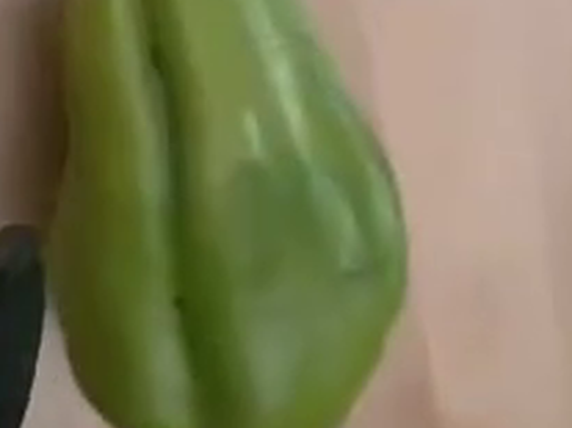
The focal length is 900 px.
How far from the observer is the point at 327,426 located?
17.2cm

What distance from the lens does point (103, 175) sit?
15.4 centimetres

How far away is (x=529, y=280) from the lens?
0.888ft

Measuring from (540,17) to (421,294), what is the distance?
3.21 inches

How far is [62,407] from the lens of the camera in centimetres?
20.8

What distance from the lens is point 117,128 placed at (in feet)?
0.499

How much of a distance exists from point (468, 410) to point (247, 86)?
157mm

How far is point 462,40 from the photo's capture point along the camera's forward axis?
0.232 meters

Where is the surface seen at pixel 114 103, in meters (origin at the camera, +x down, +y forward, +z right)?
(-0.019, 0.152, -0.030)

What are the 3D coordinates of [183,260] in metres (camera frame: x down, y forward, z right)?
(0.008, 0.153, -0.018)

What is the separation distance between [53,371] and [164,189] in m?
0.073

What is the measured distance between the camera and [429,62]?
0.229 metres

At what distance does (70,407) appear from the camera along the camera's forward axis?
209mm

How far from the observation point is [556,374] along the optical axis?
289 mm

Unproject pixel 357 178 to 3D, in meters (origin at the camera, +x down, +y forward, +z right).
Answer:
(-0.007, 0.165, 0.013)

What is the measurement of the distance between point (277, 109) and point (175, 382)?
5.1 cm
